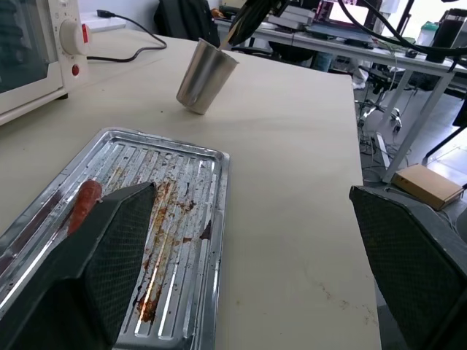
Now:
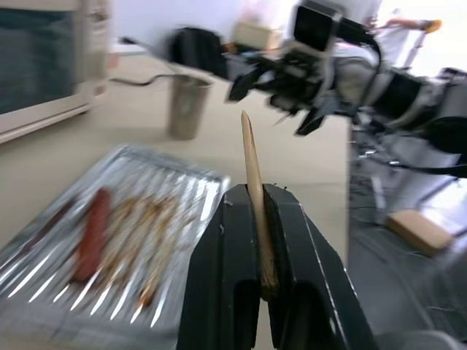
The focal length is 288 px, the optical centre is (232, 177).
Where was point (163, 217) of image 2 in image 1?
[161, 205]
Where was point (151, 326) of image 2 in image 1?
[158, 335]
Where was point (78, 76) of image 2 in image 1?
[49, 55]
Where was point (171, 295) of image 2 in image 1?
[178, 296]
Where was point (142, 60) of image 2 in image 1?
[123, 34]
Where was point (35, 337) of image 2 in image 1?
out of view
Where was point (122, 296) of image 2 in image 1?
hidden
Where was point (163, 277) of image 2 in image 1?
[167, 275]
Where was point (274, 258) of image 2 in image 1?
on the gripper
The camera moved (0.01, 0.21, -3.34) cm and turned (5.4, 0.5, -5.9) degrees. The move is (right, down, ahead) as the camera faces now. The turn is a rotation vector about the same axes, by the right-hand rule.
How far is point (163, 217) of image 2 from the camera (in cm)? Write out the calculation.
Match in image 1: (161, 205)
Lens distortion: small
Without the rotation = (161, 205) rotated by (-5.4, -0.5, 5.9) degrees = (153, 225)
Parallax in x = 153 - 163 = -10 px
Pixels from centre = 153 - 232 = -79 px
Depth = (focal length · move right - pixels from centre · move ahead) / parallax = (288 · 0.01 - (-79) · (-3.34)) / (-10) = (2.88 - 263.86) / (-10) = -260.98 / (-10) = 26.1 cm
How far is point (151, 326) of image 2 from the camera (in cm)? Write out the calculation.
Match in image 1: (158, 335)
Lens distortion: small
Without the rotation = (158, 335) rotated by (-5.4, -0.5, 5.9) degrees = (133, 363)
Parallax in y = 363 - 326 = 37 px
Pixels from centre = 363 - 177 = 186 px
Depth = (focal length · move down - pixels from centre · move ahead) / parallax = (288 · 0.21 - 186 · (-3.34)) / 37 = (60.48 - (-621.24)) / 37 = 681.72 / 37 = 18.4 cm
